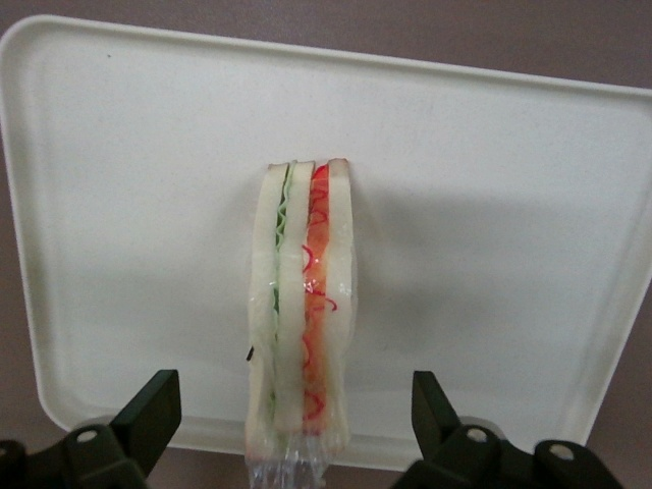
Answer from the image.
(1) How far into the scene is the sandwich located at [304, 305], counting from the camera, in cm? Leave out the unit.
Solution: 16.5
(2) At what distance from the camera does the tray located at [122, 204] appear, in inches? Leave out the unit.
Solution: 9.3
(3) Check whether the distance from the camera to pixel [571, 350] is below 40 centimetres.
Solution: Yes.
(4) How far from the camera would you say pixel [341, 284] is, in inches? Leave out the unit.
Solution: 6.5
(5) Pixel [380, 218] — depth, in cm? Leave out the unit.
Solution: 23.6
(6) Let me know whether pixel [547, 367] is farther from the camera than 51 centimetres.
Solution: No.
